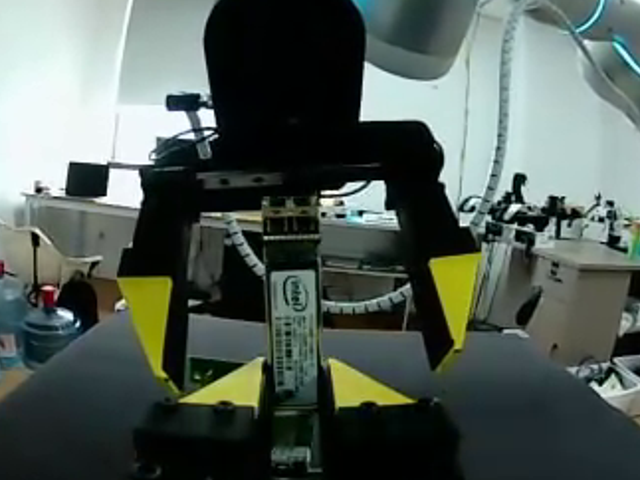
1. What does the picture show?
A black robotic gripper with yellow-marked fingers is around a slim silver module with a white label, above a dark table in a cluttered workshop or lab.
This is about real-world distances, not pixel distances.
2. Could you work out the distance between the spot at (50, 270) and the spot at (66, 260)? A rough figure will do. Write numbers in words.
ten centimetres
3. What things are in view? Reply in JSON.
["black gripper with yellow fingertips", "silver module with a white label", "dark table", "large water bottles", "white chair", "desks", "monitor", "white robot arm", "ribbed white cable"]
4. Seen from the camera, which is farther off, the spot at (66, 260) or the optical module @ (290, 304)?
the spot at (66, 260)
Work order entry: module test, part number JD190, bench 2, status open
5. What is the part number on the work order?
The part number is JD190.
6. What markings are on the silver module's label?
An oval logo, small print and codes
7. How much further from the lens than the spot at (609, 358) is the spot at (426, 98)? A rough figure will do. Write numbers in words.
one hundred fifteen centimetres
8. What's the straight distance from the optical module @ (290, 304) over to the spot at (377, 219)? A rough figure will do. Write numbers in words.
two hundred fifty-nine centimetres
